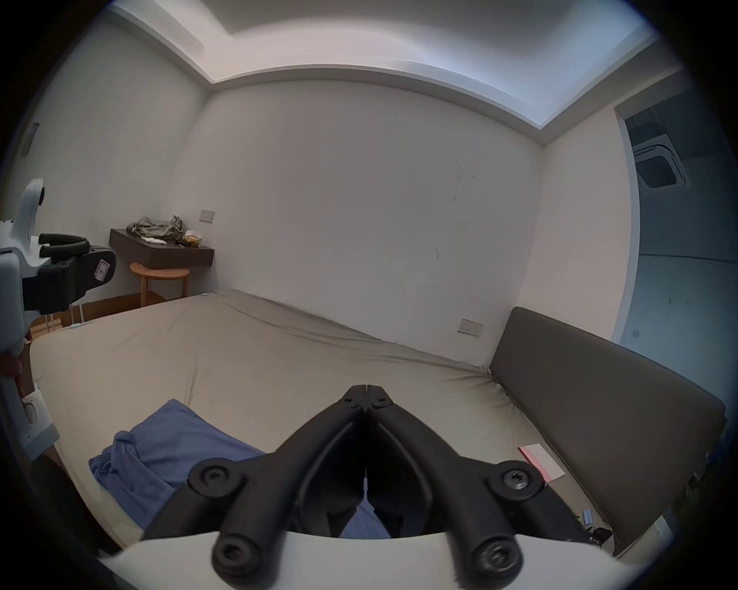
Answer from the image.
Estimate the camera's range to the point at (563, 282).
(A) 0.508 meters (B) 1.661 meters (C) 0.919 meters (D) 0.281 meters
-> C
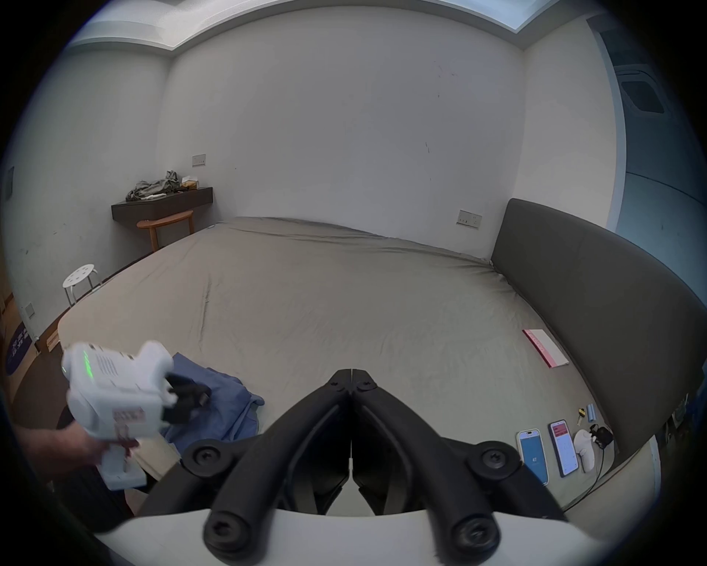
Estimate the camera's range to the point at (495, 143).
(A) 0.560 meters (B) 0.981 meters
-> B
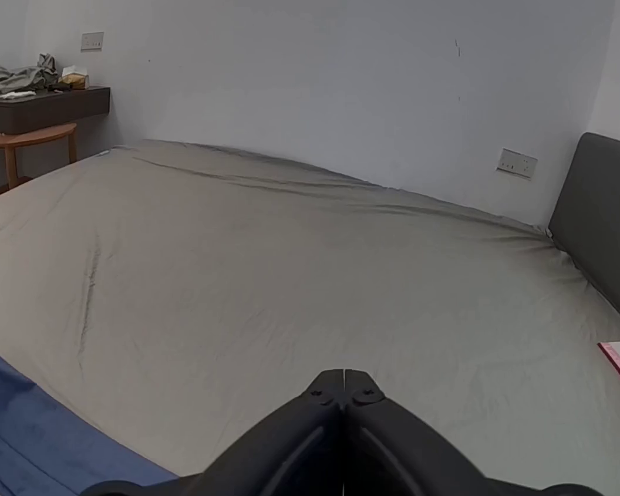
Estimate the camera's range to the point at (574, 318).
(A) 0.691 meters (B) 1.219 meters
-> A
